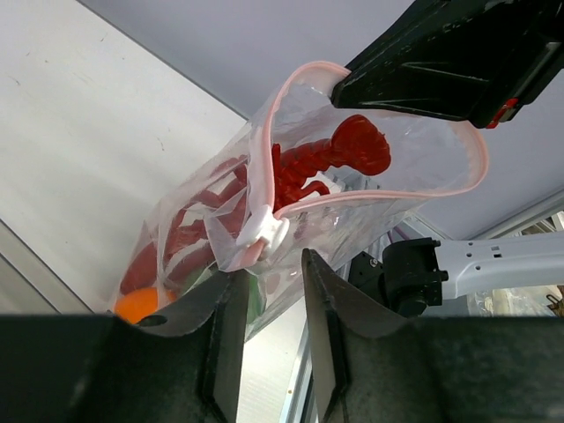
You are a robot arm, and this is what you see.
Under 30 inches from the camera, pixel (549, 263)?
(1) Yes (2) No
(1) Yes
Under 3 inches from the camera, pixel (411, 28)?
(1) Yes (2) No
(2) No
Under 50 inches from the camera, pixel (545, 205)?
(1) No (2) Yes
(2) Yes
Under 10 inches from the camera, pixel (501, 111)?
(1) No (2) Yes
(2) Yes
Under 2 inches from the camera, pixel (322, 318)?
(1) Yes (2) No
(2) No
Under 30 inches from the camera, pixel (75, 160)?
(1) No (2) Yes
(2) Yes
